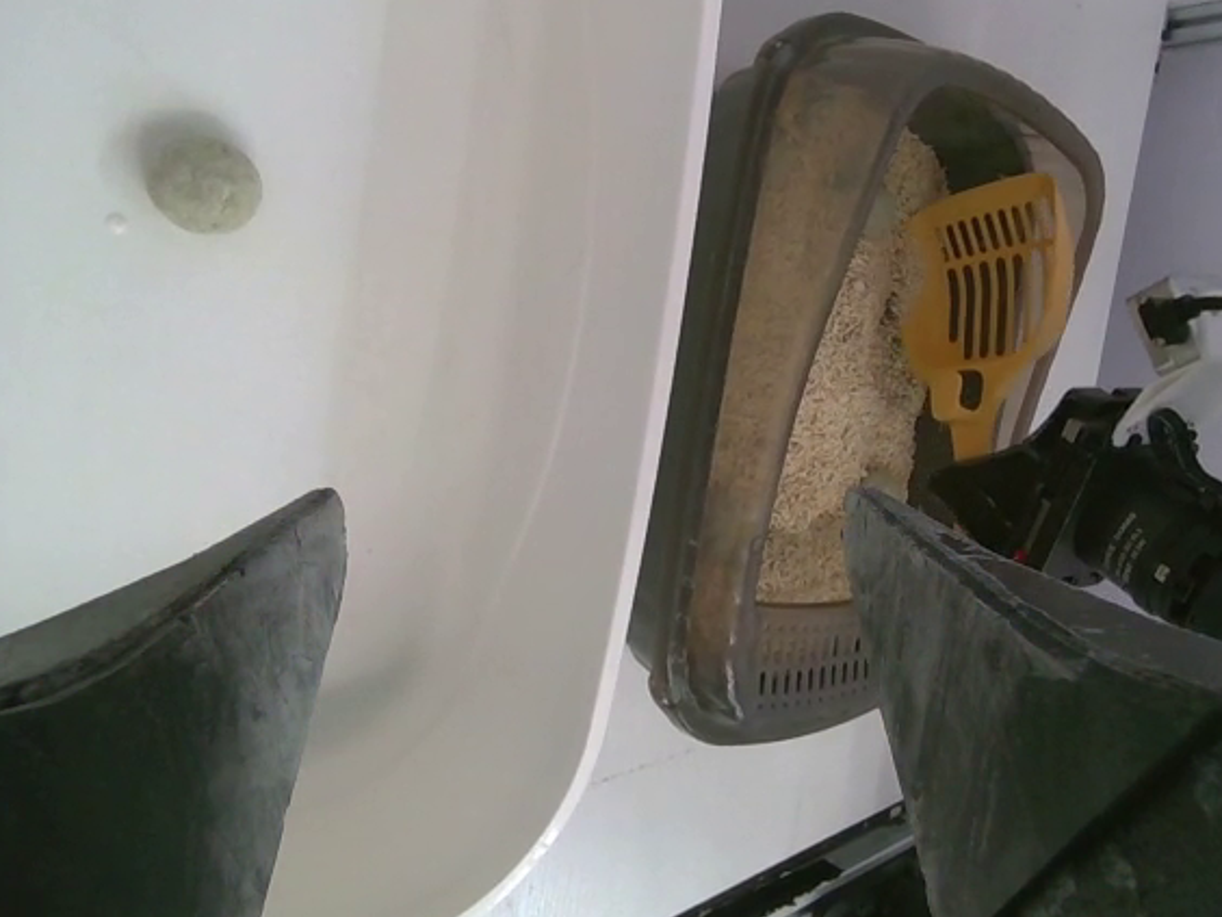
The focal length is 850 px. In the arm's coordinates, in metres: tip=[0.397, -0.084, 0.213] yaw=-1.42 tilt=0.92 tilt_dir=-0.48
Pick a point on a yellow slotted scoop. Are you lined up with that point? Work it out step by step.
Yellow slotted scoop: at (995, 246)
Where the gripper would land if it went straight down: (260, 383)
Offset right in the picture ≈ 0.388 m
Offset up in the picture ≈ 0.047 m
Picture right, in the arm's axes = (cos(yaw), sin(yaw)) = (cos(-1.42), sin(-1.42)) = (0.150, -0.989)
Picture up, in the arm's axes = (-sin(yaw), cos(yaw)) = (0.989, 0.150)
Move = offset right * picture right + offset up * picture up = 0.388 * (0.150, -0.989) + 0.047 * (0.989, 0.150) = (0.105, -0.377) m
Target = tip + move = (0.397, -0.084) + (0.105, -0.377) = (0.502, -0.461) m
Distance to move = sqrt(0.105^2 + (-0.377)^2) = 0.391 m
Lined up (within 0.02 m)? 0.391 >= 0.02, so no
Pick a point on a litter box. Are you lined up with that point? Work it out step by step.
Litter box: at (744, 668)
Where the gripper would land if it went straight down: (260, 383)
Offset right in the picture ≈ 0.179 m
Offset up in the picture ≈ -0.139 m
Picture right, in the arm's axes = (cos(yaw), sin(yaw)) = (cos(-1.42), sin(-1.42)) = (0.150, -0.989)
Picture up, in the arm's axes = (-sin(yaw), cos(yaw)) = (0.989, 0.150)
Move = offset right * picture right + offset up * picture up = 0.179 * (0.150, -0.989) + (-0.139) * (0.989, 0.150) = (-0.111, -0.198) m
Target = tip + move = (0.397, -0.084) + (-0.111, -0.198) = (0.286, -0.282) m
Distance to move = sqrt((-0.111)^2 + (-0.198)^2) = 0.227 m
Lined up (within 0.02 m)? 0.227 >= 0.02, so no
